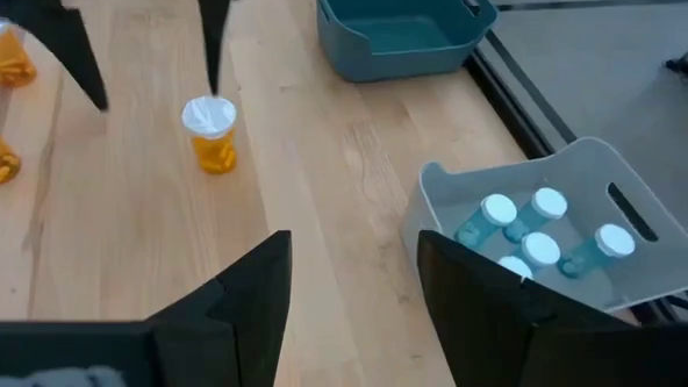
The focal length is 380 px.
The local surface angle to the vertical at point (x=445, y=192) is 3 degrees.
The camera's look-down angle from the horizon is 57 degrees.
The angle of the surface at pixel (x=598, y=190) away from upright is 5 degrees.
